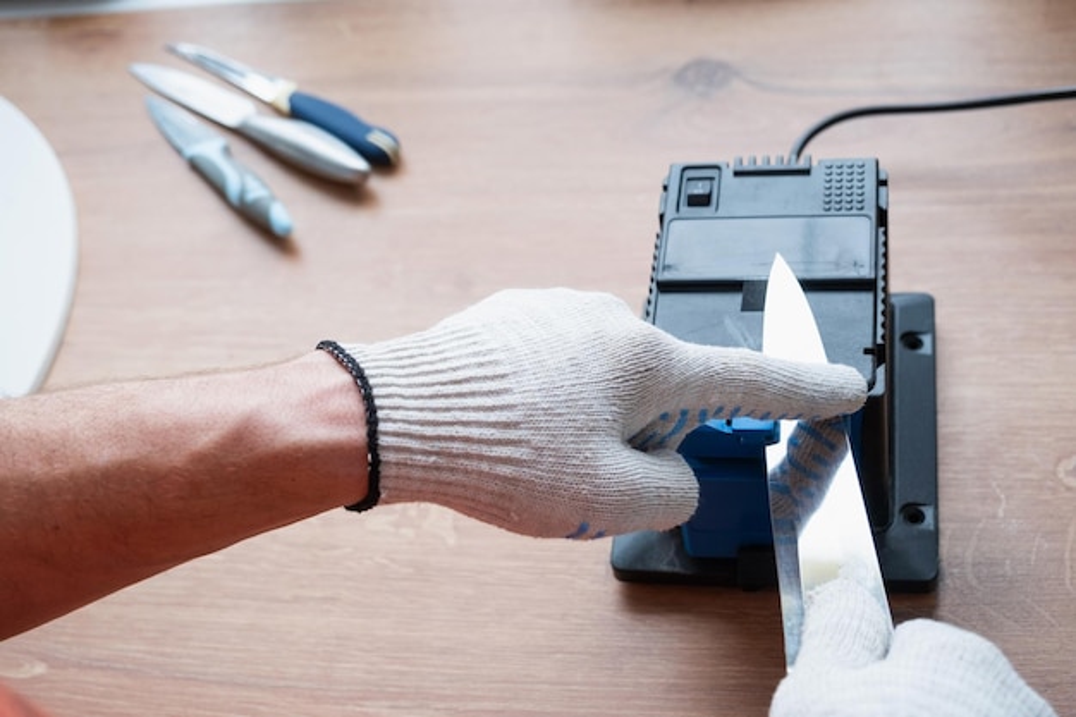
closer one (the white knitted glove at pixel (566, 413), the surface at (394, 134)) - the white knitted glove at pixel (566, 413)
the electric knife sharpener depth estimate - 850 mm
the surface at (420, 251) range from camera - 1045 mm
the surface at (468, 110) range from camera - 1106 mm
